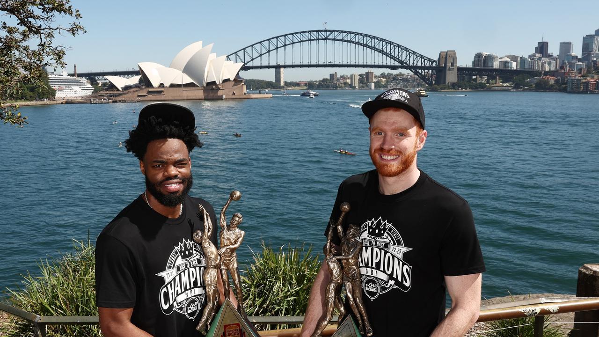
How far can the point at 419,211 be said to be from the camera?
2121 mm

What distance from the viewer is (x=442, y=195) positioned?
2.08 m

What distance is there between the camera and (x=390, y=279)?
2.18 metres

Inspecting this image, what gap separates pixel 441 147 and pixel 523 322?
35.0 metres

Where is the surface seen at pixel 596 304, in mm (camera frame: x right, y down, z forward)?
(1758, 804, 2848)

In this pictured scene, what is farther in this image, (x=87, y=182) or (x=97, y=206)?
(x=87, y=182)

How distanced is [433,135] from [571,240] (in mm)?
29968

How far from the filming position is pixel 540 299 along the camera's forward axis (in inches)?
112

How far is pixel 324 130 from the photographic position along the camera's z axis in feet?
164

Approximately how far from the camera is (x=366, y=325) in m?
2.23

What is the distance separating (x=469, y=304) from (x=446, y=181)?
24.3 m

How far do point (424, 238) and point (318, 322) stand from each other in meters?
0.71

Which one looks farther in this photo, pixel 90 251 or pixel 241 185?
pixel 241 185

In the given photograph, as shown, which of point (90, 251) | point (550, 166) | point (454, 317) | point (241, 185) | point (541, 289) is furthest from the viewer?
point (550, 166)

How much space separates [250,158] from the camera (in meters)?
33.5

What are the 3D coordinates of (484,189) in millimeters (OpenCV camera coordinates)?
(8975, 1033, 23359)

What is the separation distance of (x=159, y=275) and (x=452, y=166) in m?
29.7

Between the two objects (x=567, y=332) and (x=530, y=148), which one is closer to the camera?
(x=567, y=332)

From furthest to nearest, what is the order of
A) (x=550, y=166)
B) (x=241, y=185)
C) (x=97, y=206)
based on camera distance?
(x=550, y=166) > (x=241, y=185) > (x=97, y=206)

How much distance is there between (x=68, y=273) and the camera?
5906 mm

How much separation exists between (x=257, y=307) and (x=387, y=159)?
3373 millimetres

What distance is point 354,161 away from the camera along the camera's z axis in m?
31.3

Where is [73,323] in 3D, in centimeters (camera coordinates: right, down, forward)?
(-127, 87, 271)
